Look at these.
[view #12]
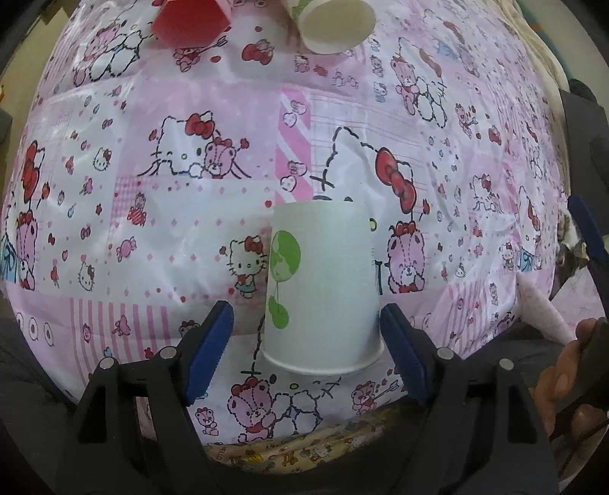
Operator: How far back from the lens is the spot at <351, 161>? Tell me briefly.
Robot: 0.175 metres, roughly.
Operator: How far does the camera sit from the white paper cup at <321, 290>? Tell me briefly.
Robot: I'd say 0.105 metres.
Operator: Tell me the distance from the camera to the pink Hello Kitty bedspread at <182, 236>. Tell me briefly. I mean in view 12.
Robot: I'd estimate 0.134 metres.
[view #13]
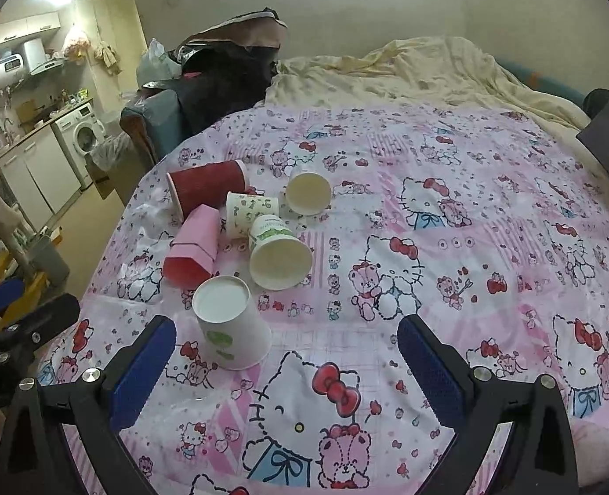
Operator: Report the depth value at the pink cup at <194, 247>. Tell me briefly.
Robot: The depth is 0.313 metres.
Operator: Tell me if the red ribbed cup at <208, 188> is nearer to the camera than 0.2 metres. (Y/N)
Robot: N
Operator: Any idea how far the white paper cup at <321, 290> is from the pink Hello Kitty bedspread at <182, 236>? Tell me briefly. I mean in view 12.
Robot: About 0.093 metres, straight-line.
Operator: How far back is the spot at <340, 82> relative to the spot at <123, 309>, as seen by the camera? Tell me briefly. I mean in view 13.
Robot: I'd say 0.774 metres.
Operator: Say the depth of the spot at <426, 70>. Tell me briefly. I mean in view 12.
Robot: Roughly 0.207 metres from the viewpoint.
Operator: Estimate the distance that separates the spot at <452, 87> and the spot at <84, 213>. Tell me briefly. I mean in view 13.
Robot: Close to 2.585 metres.
